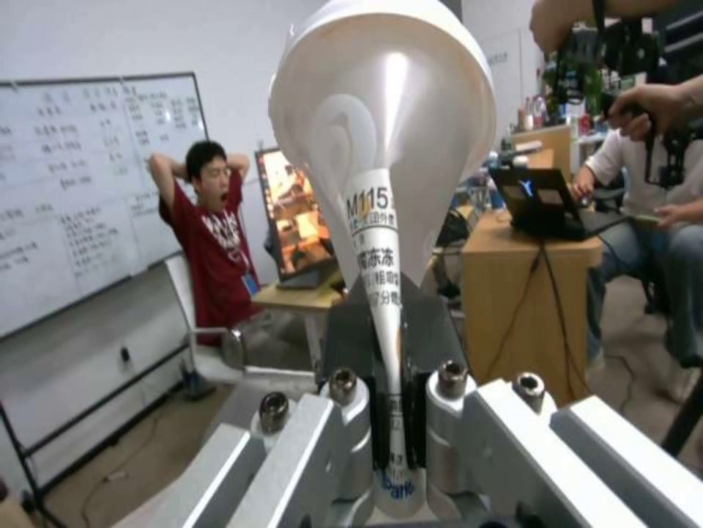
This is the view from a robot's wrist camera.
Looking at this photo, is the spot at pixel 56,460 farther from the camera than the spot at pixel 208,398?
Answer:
Nope
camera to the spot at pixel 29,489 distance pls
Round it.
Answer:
Estimated at 187 cm.
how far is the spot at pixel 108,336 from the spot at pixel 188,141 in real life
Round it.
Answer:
Looks like 108 cm.
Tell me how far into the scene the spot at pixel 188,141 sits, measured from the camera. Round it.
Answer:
The depth is 242 cm.
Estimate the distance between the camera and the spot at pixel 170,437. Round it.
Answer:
It's about 223 cm away.
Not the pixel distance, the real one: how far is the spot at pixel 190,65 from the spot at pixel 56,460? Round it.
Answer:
Close to 204 cm.
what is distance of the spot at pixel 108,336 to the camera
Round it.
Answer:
It's roughly 224 cm from the lens.
